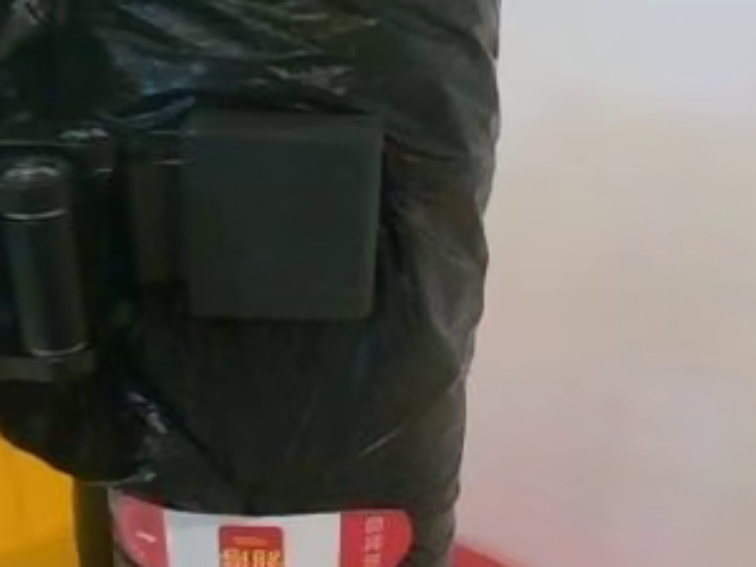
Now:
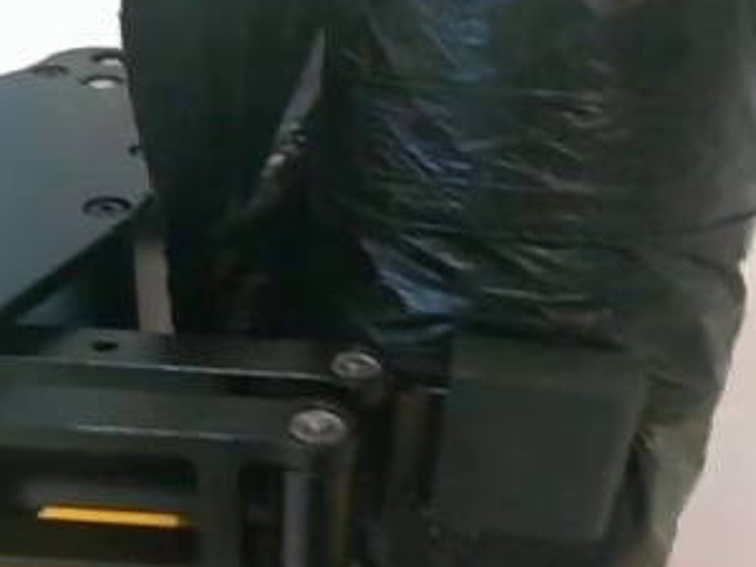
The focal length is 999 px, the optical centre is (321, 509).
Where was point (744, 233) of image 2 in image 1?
out of view
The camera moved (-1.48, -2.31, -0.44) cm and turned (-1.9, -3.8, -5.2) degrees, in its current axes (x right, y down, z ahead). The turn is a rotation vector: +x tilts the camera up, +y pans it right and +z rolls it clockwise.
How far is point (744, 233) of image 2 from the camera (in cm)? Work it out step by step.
In image 1: out of view, so can't triangulate
Depth by eye ≈ 9.5 cm
